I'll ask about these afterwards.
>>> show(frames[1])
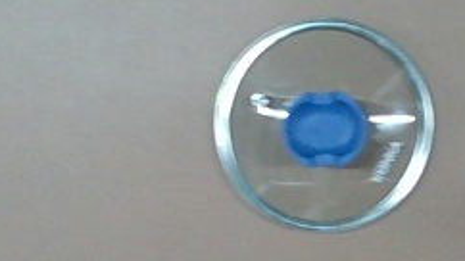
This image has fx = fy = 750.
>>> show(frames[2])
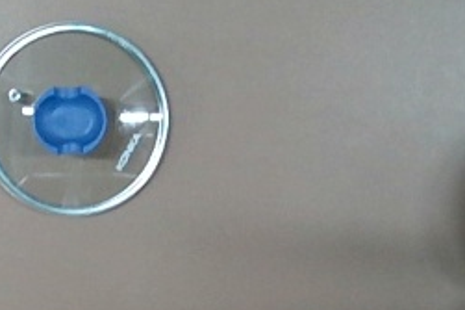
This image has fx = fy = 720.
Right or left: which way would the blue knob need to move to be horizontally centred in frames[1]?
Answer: left
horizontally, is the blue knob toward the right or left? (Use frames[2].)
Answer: left
